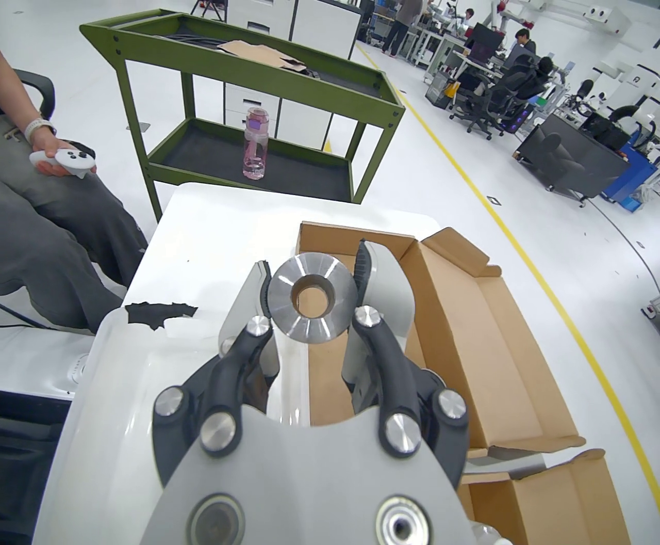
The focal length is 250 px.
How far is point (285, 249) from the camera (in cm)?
45.7
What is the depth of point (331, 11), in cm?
128.8
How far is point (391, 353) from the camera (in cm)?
7.7
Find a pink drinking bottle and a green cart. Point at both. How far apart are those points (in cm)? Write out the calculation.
Pink drinking bottle: pixel (254, 151), depth ≈ 80.5 cm
Green cart: pixel (246, 61), depth ≈ 48.7 cm
Gap across the image ≈ 8.0 cm
Depth gap = 80.5 − 48.7 = 31.8 cm
Straight-line distance = √(gap across the image² + depth gap²) = √(8.0² + 31.8²) = 32.8 cm
